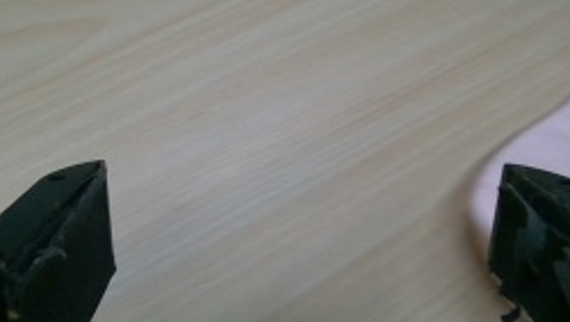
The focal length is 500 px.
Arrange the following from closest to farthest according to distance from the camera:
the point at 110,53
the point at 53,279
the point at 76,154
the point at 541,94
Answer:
the point at 53,279 → the point at 76,154 → the point at 110,53 → the point at 541,94

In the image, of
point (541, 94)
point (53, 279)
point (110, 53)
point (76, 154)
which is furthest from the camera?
point (541, 94)

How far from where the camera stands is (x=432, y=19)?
0.742ft

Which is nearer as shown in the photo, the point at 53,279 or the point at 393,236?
the point at 53,279

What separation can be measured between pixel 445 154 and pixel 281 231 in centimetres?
7.1

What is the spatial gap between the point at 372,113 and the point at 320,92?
22mm

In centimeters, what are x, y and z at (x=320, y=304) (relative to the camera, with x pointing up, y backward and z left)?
(-4.3, -15.0, -1.0)

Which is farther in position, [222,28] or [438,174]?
[222,28]

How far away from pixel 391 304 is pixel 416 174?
50 mm

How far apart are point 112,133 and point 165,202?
0.03 meters

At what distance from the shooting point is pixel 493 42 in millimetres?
224

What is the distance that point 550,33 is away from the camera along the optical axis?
234mm

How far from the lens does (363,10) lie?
222mm

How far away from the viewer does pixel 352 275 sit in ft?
0.51

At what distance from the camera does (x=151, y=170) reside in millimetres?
164

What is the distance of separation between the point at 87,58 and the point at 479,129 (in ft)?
0.50

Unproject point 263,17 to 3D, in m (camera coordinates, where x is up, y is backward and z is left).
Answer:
(0.061, -0.211, 0.010)

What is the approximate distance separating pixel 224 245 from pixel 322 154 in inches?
1.95

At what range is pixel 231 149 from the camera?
0.570 feet

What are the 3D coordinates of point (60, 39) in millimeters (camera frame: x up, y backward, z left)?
(47, -187, 87)

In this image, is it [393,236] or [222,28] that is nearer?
[393,236]

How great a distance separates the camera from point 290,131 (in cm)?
18.2

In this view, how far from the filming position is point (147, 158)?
6.56 inches
